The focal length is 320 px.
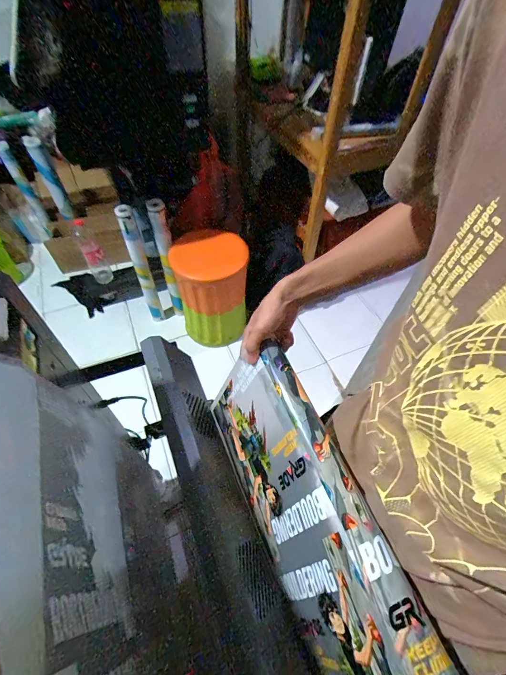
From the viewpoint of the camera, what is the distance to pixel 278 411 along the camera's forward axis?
1.544ft

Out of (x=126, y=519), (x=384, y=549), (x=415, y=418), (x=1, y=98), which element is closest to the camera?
(x=415, y=418)

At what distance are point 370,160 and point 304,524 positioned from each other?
1274 millimetres

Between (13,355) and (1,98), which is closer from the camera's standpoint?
(13,355)

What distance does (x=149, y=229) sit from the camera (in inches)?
48.82

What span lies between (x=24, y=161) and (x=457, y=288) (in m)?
1.61

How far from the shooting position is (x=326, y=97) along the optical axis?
4.211 ft

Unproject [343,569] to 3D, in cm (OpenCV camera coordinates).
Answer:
(10.5, 26.9, 36.3)

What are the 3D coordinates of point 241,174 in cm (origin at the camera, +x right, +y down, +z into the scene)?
(-4.5, -63.1, 123.3)

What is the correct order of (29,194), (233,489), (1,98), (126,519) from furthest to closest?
(29,194) → (1,98) → (233,489) → (126,519)

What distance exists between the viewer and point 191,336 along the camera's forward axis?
1452 millimetres

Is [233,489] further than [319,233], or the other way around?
[319,233]

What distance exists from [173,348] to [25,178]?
1.23 meters

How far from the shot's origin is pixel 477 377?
0.739ft

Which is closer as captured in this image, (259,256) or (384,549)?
(384,549)

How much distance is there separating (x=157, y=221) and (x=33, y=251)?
2.582ft

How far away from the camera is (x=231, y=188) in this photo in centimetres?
120.9

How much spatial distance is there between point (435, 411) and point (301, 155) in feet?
3.68

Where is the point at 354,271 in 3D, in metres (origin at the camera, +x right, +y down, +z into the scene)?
(0.150, -0.098, 0.469)

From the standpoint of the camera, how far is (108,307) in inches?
60.83

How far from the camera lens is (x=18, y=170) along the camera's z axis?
49.78 inches

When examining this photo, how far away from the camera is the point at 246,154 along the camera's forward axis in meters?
1.16

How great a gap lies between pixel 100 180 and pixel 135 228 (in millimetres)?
723
